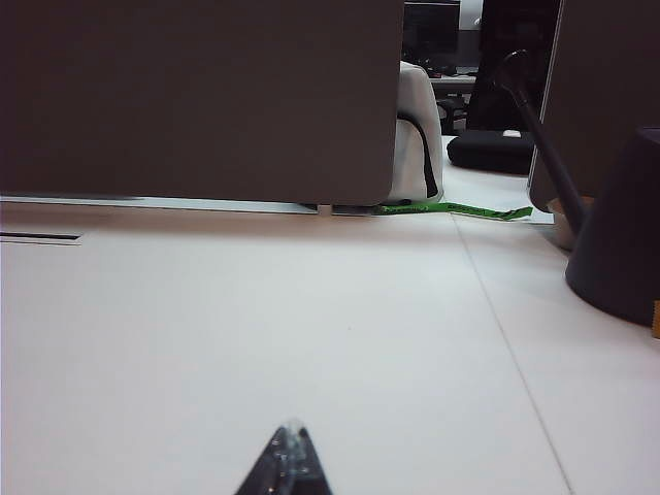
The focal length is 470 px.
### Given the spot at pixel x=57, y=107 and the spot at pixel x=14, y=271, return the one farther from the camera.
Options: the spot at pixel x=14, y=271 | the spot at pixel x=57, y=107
the spot at pixel x=57, y=107

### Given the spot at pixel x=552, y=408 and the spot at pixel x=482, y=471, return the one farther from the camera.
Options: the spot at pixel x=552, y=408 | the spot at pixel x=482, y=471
the spot at pixel x=552, y=408

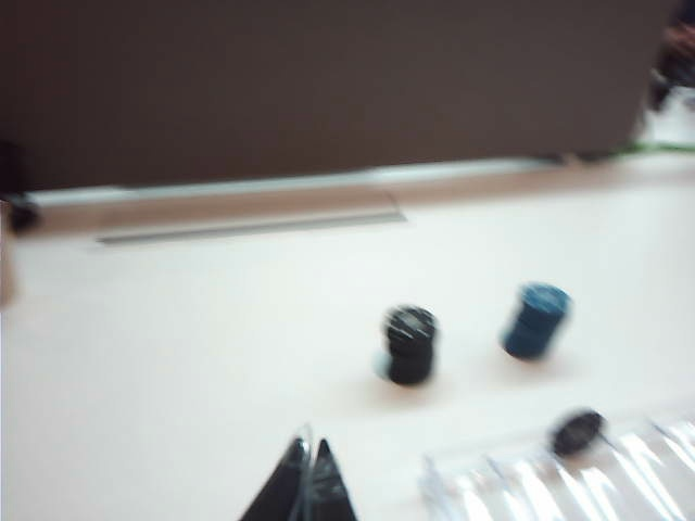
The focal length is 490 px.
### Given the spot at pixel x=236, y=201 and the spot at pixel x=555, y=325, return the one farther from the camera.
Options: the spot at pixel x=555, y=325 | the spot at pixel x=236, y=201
the spot at pixel x=236, y=201

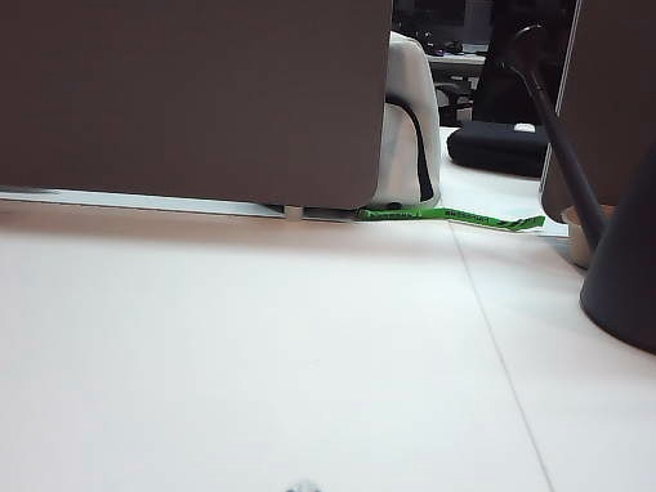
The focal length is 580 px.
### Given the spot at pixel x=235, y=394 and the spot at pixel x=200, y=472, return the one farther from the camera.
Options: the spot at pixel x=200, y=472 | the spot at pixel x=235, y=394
the spot at pixel x=235, y=394

